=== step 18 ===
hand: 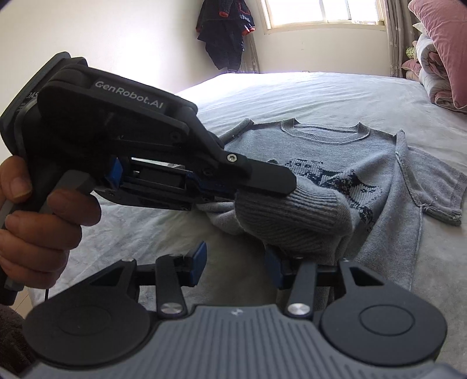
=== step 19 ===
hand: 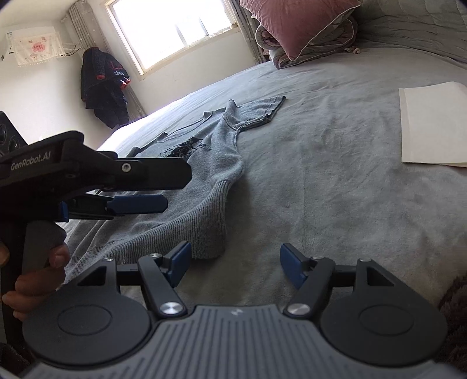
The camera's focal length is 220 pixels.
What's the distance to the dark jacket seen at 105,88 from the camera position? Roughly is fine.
1951 mm
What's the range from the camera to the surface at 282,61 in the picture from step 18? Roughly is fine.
2122 mm
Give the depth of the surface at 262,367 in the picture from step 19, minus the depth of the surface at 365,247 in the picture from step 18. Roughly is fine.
-134 mm
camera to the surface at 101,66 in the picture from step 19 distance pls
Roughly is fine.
1840 mm
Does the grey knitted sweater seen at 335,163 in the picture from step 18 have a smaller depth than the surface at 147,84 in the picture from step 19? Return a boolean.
true
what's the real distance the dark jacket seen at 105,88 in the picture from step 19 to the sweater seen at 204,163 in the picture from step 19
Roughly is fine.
2476 mm
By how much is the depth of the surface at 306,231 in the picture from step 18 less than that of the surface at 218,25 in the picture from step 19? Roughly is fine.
1936 mm
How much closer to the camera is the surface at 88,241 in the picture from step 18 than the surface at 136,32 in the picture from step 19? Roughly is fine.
1712 mm
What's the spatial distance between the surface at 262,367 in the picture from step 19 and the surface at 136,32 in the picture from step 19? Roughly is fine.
3143 mm
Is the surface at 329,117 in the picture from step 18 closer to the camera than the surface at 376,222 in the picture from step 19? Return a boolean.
false
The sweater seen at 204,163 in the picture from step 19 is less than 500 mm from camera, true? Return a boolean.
true
